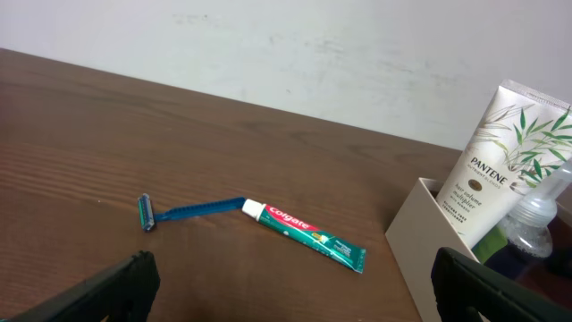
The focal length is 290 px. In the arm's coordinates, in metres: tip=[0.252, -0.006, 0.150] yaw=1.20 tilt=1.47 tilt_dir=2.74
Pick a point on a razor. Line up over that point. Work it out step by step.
Razor: pixel (193, 210)
Going straight down, the gripper lands: below the image
Gap right in the image ≈ -0.068 m
Gap up in the image ≈ 0.182 m
Image right, in the arm's axes = (cos(yaw), sin(yaw)) = (cos(1.20), sin(1.20)) = (0.362, 0.932)
Image up, in the arm's axes = (-sin(yaw), cos(yaw)) = (-0.932, 0.362)
Move = gap right · image right + gap up · image up = -0.068 · (0.362, 0.932) + 0.182 · (-0.932, 0.362) = (-0.194, 0.003) m
New position = tip + move = (0.252, -0.006) + (-0.194, 0.003) = (0.058, -0.003) m
Length of the move = √((-0.194)² + 0.003²) = 0.194 m
Lined up before moving (within 0.02 m)? 0.194 ≥ 0.02, so no
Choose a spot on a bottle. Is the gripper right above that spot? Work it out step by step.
Bottle: pixel (519, 233)
Going straight down, the gripper lands: below the image
Gap right in the image ≈ 0.229 m
Gap up in the image ≈ 0.122 m
Image right, in the arm's axes = (cos(yaw), sin(yaw)) = (cos(1.20), sin(1.20)) = (0.362, 0.932)
Image up, in the arm's axes = (-sin(yaw), cos(yaw)) = (-0.932, 0.362)
Move = gap right · image right + gap up · image up = 0.229 · (0.362, 0.932) + 0.122 · (-0.932, 0.362) = (-0.031, 0.258) m
New position = tip + move = (0.252, -0.006) + (-0.031, 0.258) = (0.221, 0.252) m
Length of the move = √((-0.031)² + 0.258²) = 0.260 m
Lined up (within 0.02 m)? 0.260 ≥ 0.02, so no
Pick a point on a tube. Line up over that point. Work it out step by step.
Tube: pixel (519, 147)
Going straight down, the gripper lands: below the image
Gap right in the image ≈ 0.193 m
Gap up in the image ≈ 0.144 m
Image right, in the arm's axes = (cos(yaw), sin(yaw)) = (cos(1.20), sin(1.20)) = (0.362, 0.932)
Image up, in the arm's axes = (-sin(yaw), cos(yaw)) = (-0.932, 0.362)
Move = gap right · image right + gap up · image up = 0.193 · (0.362, 0.932) + 0.144 · (-0.932, 0.362) = (-0.064, 0.232) m
New position = tip + move = (0.252, -0.006) + (-0.064, 0.232) = (0.188, 0.226) m
Length of the move = √((-0.064)² + 0.232²) = 0.241 m
Lined up before moving (within 0.02 m)? 0.241 ≥ 0.02, so no
